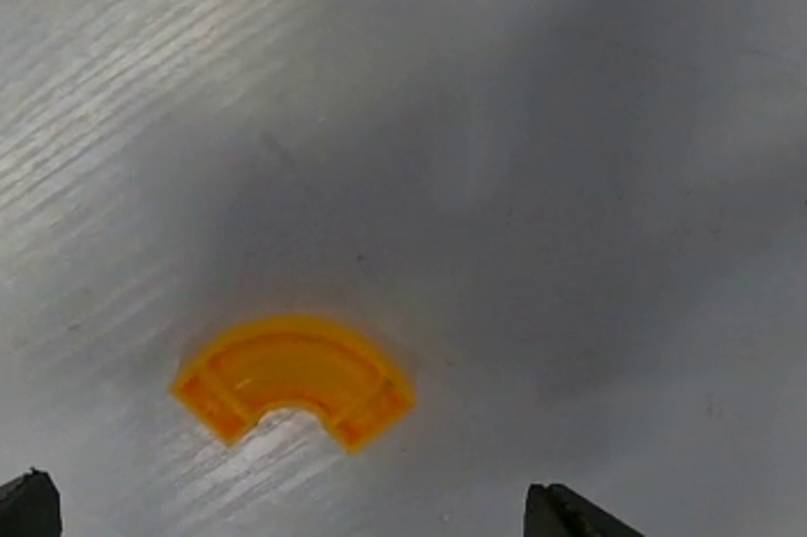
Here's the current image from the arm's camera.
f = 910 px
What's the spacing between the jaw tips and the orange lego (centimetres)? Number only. 2.5
